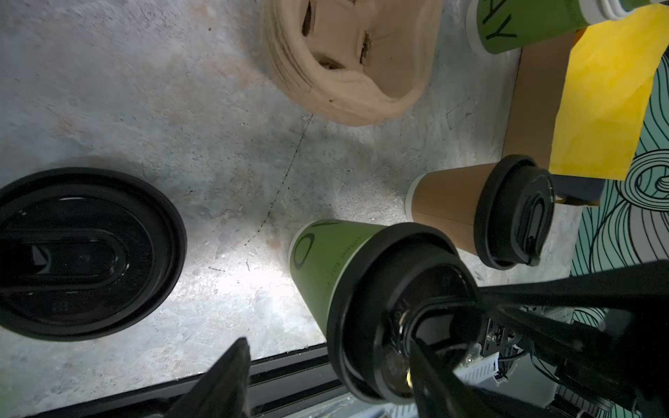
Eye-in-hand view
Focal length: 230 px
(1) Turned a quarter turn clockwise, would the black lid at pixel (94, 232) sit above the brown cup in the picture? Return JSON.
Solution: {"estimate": "yes"}
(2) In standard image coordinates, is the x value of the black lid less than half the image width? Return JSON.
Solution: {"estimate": "yes"}
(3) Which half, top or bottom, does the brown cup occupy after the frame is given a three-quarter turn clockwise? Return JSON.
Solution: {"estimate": "top"}
